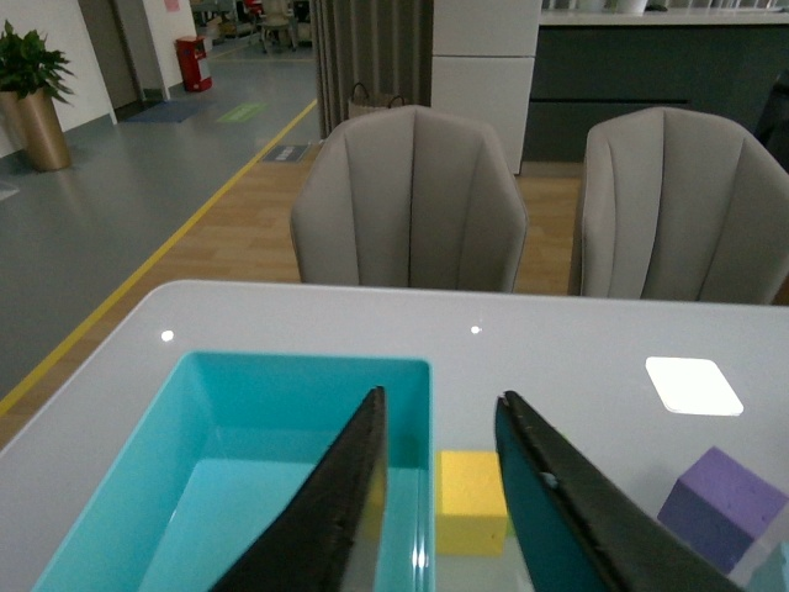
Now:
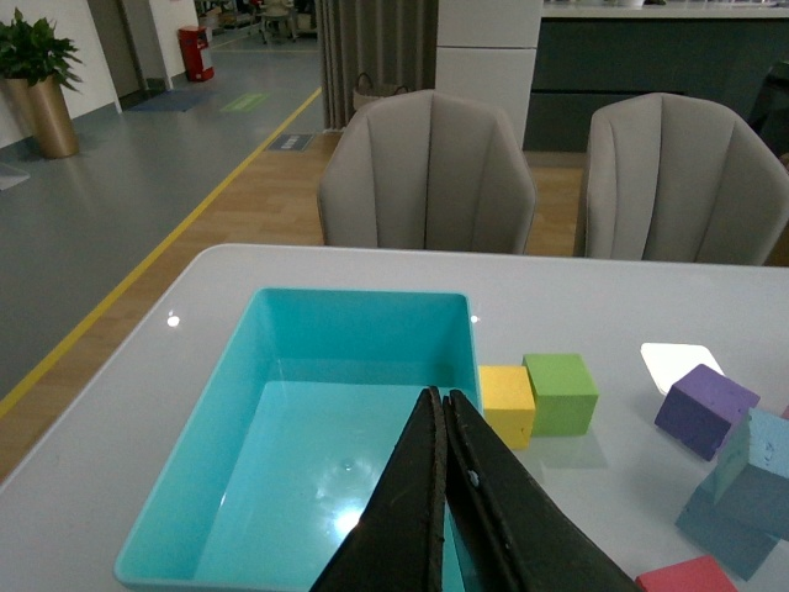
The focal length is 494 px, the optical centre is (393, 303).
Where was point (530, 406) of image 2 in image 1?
[501, 508]
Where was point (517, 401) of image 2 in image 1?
[484, 502]
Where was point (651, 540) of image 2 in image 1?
out of view
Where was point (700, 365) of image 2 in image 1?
[713, 449]
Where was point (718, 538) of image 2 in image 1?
out of view
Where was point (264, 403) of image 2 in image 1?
[193, 487]
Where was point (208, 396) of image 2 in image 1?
[96, 507]
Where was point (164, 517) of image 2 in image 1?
out of view
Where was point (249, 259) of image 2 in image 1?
[207, 297]
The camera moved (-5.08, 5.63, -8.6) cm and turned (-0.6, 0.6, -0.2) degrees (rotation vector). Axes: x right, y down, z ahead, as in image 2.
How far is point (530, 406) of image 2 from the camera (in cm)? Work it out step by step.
Same point in image 1: (501, 508)
Lens distortion: small
Without the rotation = (501, 508) rotated by (0.6, -0.6, 0.2) degrees = (494, 502)
Shift in y = 502 − 406 = 96 px
Pixels from centre = 502 − 303 = 199 px
Depth = (focal length × move down − pixels from centre × move ahead) ÷ shift = (494 × 5.63 − 199 × (-8.6)) ÷ 96 = (2781.22 − (-1711.4)) ÷ 96 = 4492.62 ÷ 96 = 46.8 cm
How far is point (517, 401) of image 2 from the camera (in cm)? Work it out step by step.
Same point in image 1: (484, 502)
Lens distortion: small
Without the rotation = (484, 502) rotated by (0.6, -0.6, 0.2) degrees = (478, 496)
Shift in y = 496 − 401 = 95 px
Pixels from centre = 496 − 303 = 193 px
Depth = (focal length × move down − pixels from centre × move ahead) ÷ shift = (494 × 5.63 − 193 × (-8.6)) ÷ 95 = (2781.22 − (-1659.8)) ÷ 95 = 4441.02 ÷ 95 = 46.7 cm
